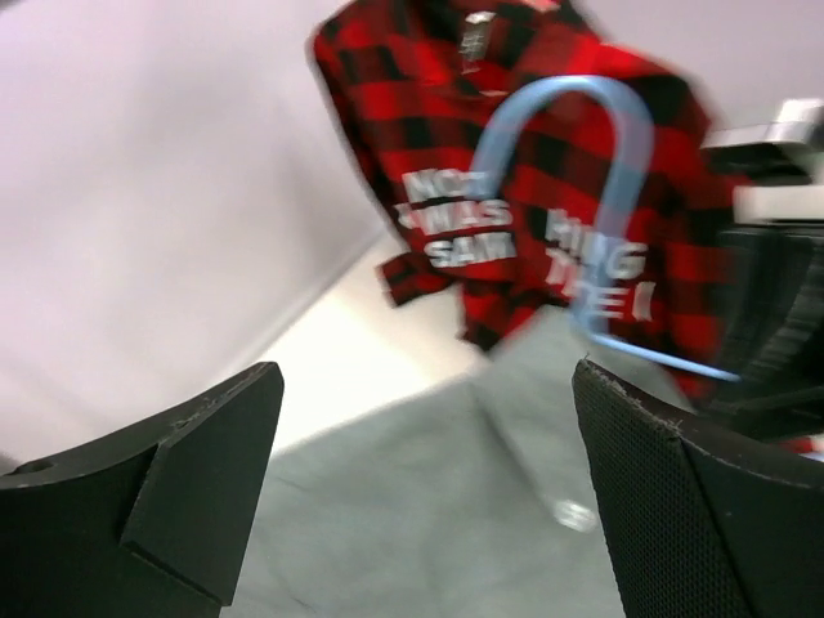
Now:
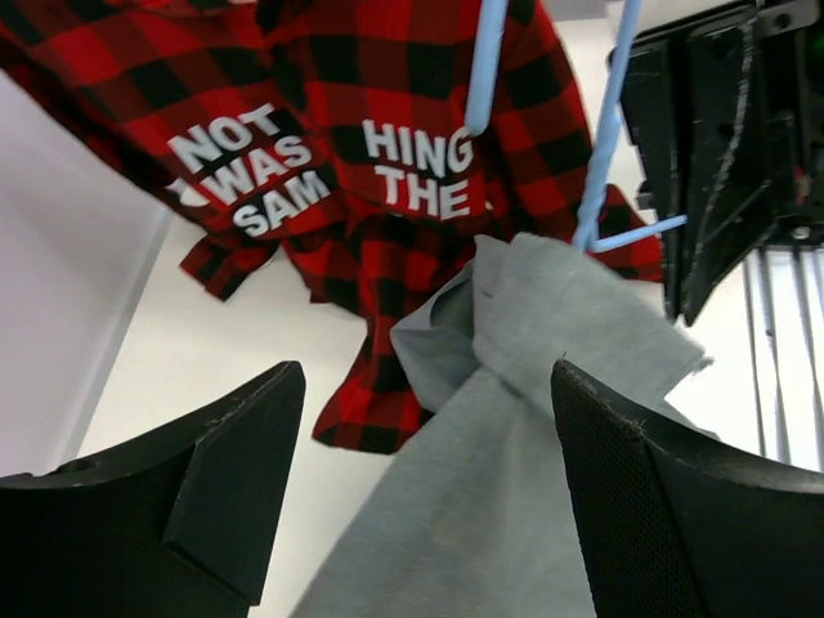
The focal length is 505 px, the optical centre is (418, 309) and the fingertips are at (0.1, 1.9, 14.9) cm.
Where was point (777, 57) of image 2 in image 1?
out of view
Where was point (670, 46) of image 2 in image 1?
[770, 235]
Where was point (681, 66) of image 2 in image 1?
[779, 255]
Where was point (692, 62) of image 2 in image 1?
[786, 254]
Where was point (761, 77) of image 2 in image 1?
out of view
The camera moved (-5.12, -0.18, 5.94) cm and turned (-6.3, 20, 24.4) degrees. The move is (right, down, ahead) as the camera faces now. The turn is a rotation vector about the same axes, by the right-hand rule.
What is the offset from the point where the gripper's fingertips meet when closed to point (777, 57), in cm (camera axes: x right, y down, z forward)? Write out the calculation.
Same point in image 1: out of view, so can't triangulate
Depth by eye ~ 21.1 cm
Right of the camera ~ 15.2 cm
Down from the camera ~ -10.7 cm
Offset = (right, down, depth) - fingertips = (15.2, -10.7, 21.1) - (0.1, 1.9, 14.9) = (15.1, -12.6, 6.2) cm
Between the fingers? no
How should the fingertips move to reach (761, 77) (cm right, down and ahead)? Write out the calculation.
Same point in image 1: out of view, so can't triangulate
Depth by eye ~ 20.7 cm
Right of the camera ~ 14.3 cm
Down from the camera ~ -9.7 cm
Offset = (right, down, depth) - fingertips = (14.3, -9.7, 20.7) - (0.1, 1.9, 14.9) = (14.2, -11.6, 5.8) cm
Between the fingers? no
